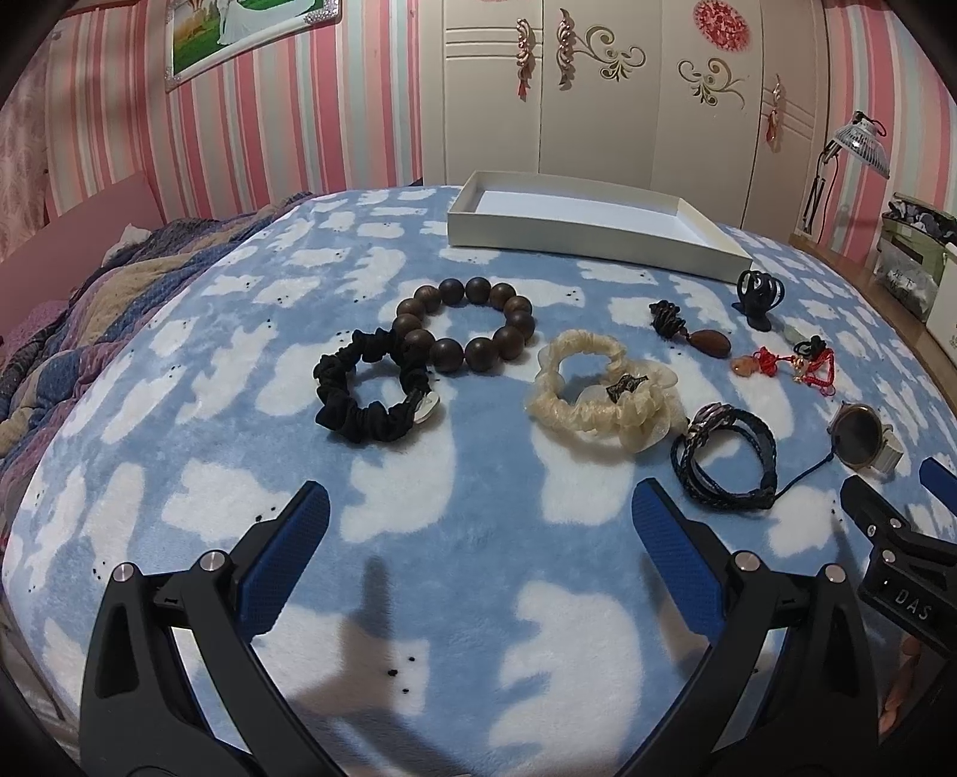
Is the black scrunchie at [340, 413] at a smaller or larger distance from the camera than the white tray at [659, 241]? Say closer or farther. -> closer
Determine whether the white tray at [659, 241] is down or up from the black scrunchie at [340, 413] in the image. -> up
For a robot that picked up the white tray at [659, 241], which way would it carry it to reach the black scrunchie at [340, 413], left or right in the frame? -> left
Would the black scrunchie at [340, 413] be narrow enough for fingers opened to 3 cm? Answer yes or no. -> no
The cream scrunchie at [643, 416] is the goal; which way does the white tray at [659, 241] move relative to the camera: farther or closer? -> closer
quick one: does the black scrunchie at [340, 413] move right or left to get to the cream scrunchie at [643, 416]? -> right
In this photo, which way must the cream scrunchie at [643, 416] travel vertically to reach the white tray at [659, 241]: up or down? -> up
